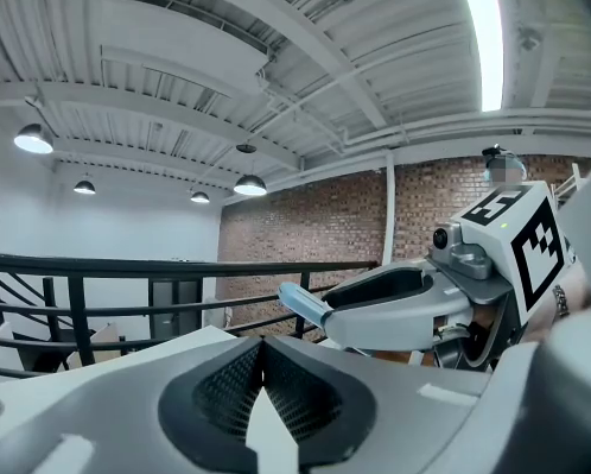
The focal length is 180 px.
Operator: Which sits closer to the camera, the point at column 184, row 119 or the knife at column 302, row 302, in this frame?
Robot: the knife at column 302, row 302
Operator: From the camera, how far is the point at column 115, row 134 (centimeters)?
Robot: ~220.6 centimeters
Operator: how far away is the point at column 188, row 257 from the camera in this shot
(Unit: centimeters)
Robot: ~519.1 centimeters
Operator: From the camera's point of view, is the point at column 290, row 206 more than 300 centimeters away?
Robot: yes
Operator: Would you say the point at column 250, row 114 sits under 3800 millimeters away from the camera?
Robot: yes
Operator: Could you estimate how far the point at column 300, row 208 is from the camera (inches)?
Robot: ~154.8 inches
